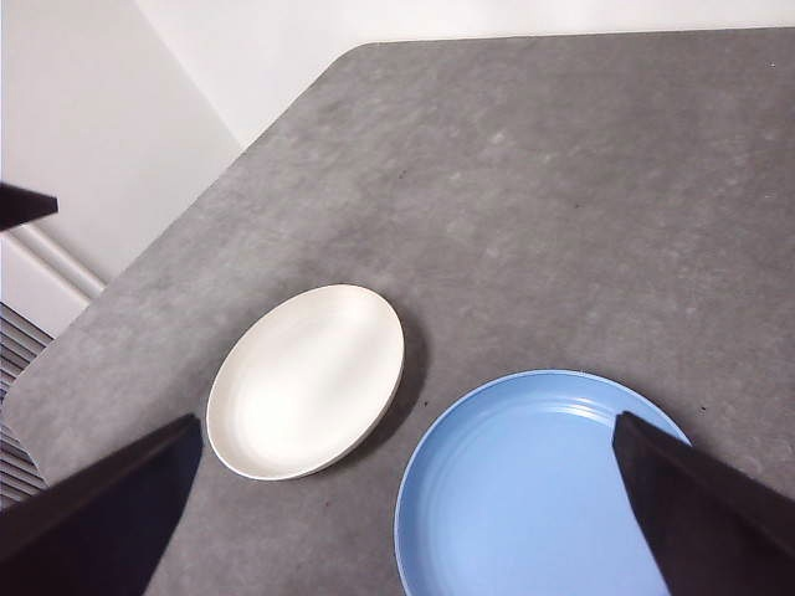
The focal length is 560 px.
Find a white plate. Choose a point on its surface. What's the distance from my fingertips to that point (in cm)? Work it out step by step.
Where the fingertips would meet: pixel (411, 430), depth ~ 12.3 cm
White plate: pixel (307, 381), depth ~ 52.1 cm
Ahead = object depth - fingertip depth = 52.1 - 12.3 = 39.8 cm
Right of the fingertips ~ -9.4 cm
Down from the fingertips ~ 5.0 cm
Total distance = sqrt(ahead**2 + right**2 + down**2) = sqrt(39.8**2 + (-9.4)**2 + 5.0**2) = 41.2 cm
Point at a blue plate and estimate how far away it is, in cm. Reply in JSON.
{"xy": [514, 505], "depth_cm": 37.9}
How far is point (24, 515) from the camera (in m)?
0.080
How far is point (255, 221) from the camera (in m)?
0.742
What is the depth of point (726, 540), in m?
0.085
